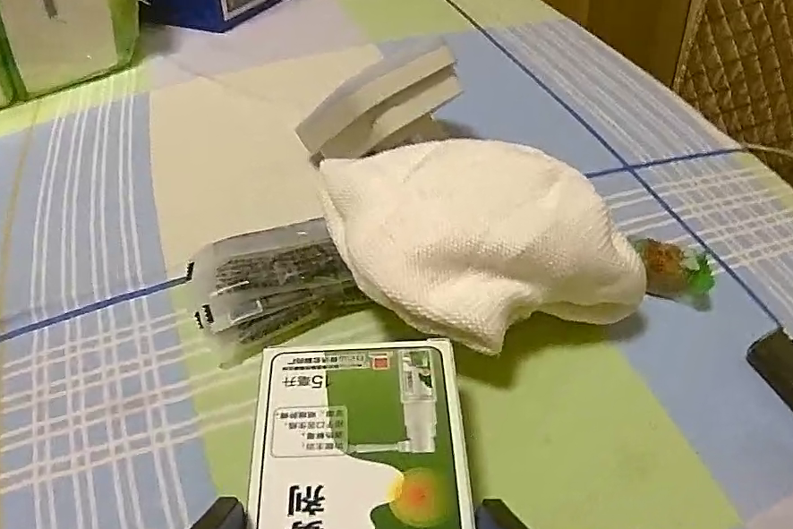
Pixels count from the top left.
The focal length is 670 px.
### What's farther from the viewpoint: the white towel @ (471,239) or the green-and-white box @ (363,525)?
white towel

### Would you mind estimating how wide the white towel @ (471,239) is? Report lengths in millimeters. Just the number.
89

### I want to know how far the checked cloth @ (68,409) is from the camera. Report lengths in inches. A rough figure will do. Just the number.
9

